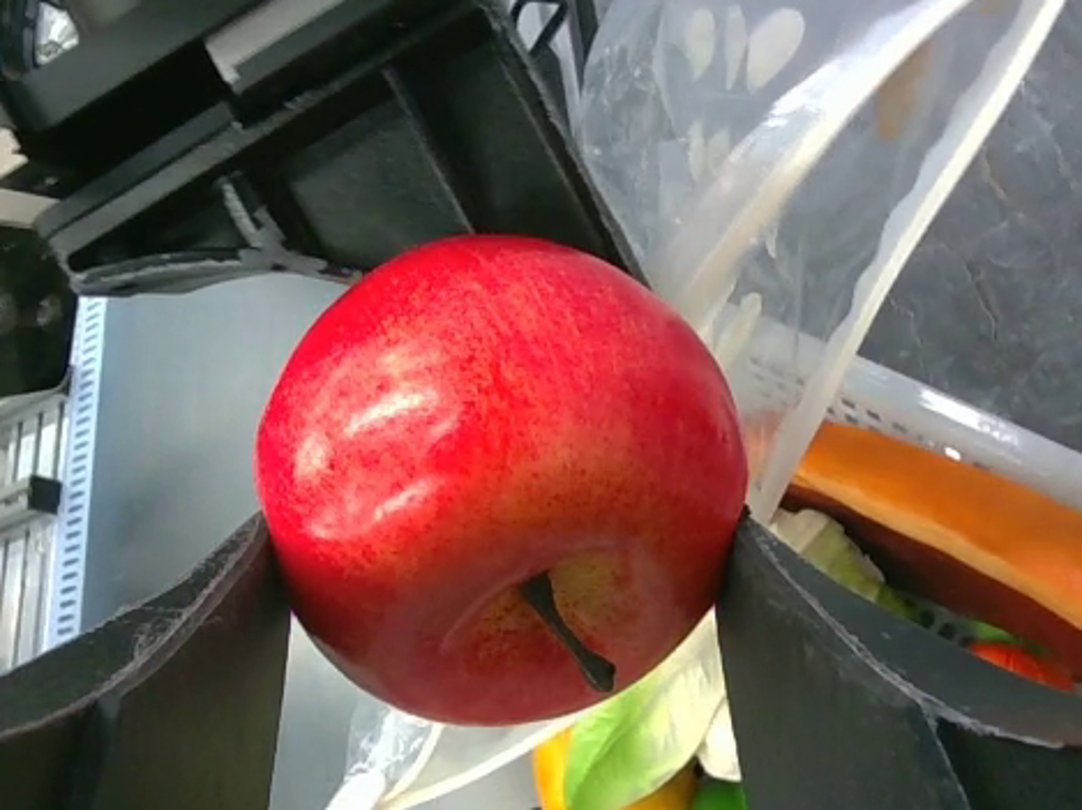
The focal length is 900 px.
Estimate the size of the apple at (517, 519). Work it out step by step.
Physical size ≈ 8.0 cm
Edge pixels: (432, 246), (576, 708)
Apparent size = sqrt((576 - 432)^2 + (708 - 246)^2) = 484 px
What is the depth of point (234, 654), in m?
0.106
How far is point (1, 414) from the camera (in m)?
0.821
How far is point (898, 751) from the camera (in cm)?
7.4
